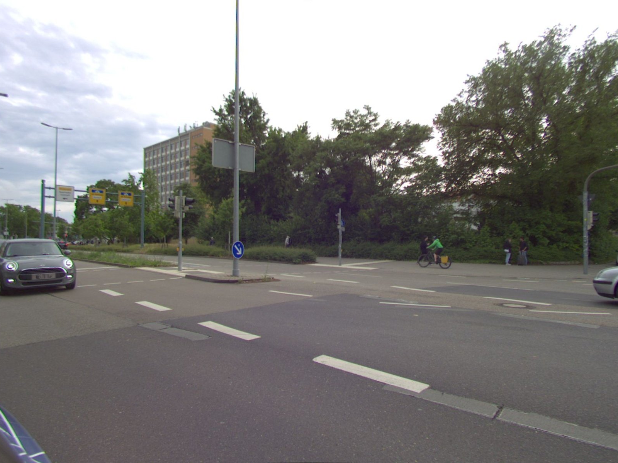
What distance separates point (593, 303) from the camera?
351 inches

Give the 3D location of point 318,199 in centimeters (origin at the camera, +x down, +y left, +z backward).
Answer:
(-276, -90, -3392)

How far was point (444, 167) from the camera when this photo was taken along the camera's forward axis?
3192 centimetres

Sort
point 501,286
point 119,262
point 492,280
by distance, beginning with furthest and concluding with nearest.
1. point 119,262
2. point 492,280
3. point 501,286

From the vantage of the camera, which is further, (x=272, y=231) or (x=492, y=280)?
(x=272, y=231)

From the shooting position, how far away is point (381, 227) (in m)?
34.6

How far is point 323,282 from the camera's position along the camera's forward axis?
44.5ft

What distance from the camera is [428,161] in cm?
3612

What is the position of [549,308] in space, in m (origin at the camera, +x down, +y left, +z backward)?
(1.58, -5.05, -8.05)

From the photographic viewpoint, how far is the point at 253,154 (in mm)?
14369

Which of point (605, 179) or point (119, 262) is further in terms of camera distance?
point (605, 179)

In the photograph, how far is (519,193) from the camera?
3006 centimetres

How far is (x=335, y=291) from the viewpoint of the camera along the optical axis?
10.6 metres

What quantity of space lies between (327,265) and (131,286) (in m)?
15.6

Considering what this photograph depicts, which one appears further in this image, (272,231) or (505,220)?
(272,231)

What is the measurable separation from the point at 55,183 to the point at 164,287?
33.7m

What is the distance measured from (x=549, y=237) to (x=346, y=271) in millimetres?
15656

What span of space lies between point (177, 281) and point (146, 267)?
21.4ft

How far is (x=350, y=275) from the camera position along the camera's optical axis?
18.3m

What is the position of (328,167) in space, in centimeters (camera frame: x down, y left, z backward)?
(-516, -166, -3168)

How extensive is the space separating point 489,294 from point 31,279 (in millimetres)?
12397

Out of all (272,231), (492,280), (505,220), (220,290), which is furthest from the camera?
(272,231)

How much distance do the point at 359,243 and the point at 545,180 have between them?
14041mm
